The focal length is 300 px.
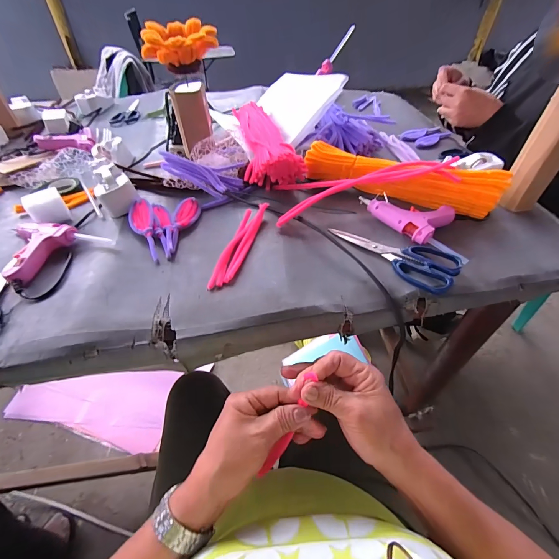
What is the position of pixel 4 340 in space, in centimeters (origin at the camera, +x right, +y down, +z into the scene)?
(-30.4, 6.8, 33.7)

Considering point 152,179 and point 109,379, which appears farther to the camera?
point 109,379

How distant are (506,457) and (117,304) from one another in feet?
3.85

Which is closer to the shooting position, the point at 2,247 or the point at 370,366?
the point at 370,366

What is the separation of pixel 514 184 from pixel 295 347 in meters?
0.88

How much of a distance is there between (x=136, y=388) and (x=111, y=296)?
908 millimetres

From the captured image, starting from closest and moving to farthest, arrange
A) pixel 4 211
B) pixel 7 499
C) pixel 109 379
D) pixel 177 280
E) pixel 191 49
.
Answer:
pixel 177 280 → pixel 191 49 → pixel 4 211 → pixel 7 499 → pixel 109 379

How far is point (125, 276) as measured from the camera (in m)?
0.39

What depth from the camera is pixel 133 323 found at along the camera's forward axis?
33.7 cm

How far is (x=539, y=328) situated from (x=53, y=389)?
1908mm

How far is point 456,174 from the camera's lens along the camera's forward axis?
44.5 centimetres

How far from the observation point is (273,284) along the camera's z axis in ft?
1.24

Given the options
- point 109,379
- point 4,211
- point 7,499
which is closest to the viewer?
point 4,211

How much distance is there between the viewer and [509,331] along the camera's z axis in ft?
3.95

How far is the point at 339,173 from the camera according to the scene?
1.667 ft

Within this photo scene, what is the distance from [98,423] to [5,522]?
427mm

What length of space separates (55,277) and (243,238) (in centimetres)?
25.4

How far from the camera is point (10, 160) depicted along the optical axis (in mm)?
604

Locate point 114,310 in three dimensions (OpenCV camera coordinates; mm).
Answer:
(-192, 36, 353)

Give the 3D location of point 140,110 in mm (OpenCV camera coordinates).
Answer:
(-369, -450, 811)

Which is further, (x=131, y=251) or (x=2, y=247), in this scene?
(x=2, y=247)

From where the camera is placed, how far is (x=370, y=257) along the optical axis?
414 mm

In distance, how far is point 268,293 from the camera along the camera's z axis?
1.205 feet
